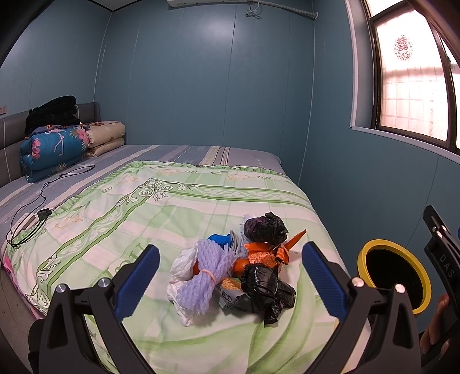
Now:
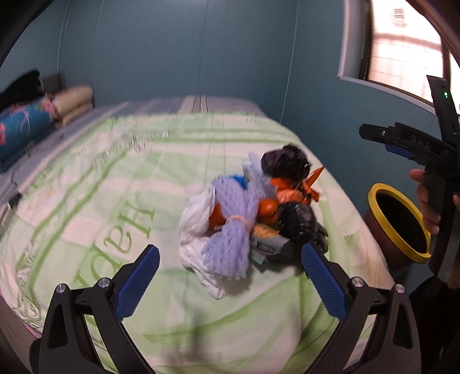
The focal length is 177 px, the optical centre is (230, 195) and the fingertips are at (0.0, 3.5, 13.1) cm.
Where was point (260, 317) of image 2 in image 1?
[214, 348]
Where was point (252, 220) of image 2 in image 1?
[222, 274]
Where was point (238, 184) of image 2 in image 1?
[216, 245]
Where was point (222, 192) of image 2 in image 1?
[201, 251]
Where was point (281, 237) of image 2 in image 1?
[240, 290]
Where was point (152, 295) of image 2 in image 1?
[142, 314]
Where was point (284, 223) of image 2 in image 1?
[245, 280]
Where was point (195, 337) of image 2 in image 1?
[162, 348]
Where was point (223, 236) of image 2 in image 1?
[191, 283]
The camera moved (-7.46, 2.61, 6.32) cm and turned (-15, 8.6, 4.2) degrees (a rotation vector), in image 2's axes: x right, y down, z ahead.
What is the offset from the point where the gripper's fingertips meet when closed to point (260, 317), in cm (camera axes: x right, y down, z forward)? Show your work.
Match in image 1: (214, 348)
Lens distortion: too large to triangulate
Depth ≈ 16.5 cm
Right of the camera ≈ 3.5 cm
Down from the camera ≈ 14.0 cm
From the fingertips = (right, down, depth) - fingertips = (3.5, 14.0, 16.5) - (0.0, 3.5, 13.1) = (3.5, 10.5, 3.4) cm
Between the fingers? no
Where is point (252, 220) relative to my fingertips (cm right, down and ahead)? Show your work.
Match in image 1: (222, 274)
Lens distortion: small
Without the rotation = (222, 274) rotated by (15, -8.6, -4.2) degrees = (200, 225)
Parallax in x = 200 - 252 = -52 px
Pixels from centre = 200 - 230 = -30 px
Depth = (focal length * move right - pixels from centre * move ahead) / parallax = (177 * (-7.46) - (-30) * 6.32) / (-52) = (-1320.42 - (-189.6)) / (-52) = -1130.82 / (-52) = 21.7 cm
Right of the camera = (x - centre x) * depth / focal length = (252 - 230) * 21.7 / 177 = 2.7 cm
Down from the camera = (y - centre y) * depth / focal length = (220 - 195) * 21.7 / 177 = 3.1 cm
From the fingertips = (right, down, depth) - fingertips = (2.7, 3.1, 21.7) - (0.0, 3.5, 13.1) = (2.7, -0.4, 8.6) cm
Between the fingers? no
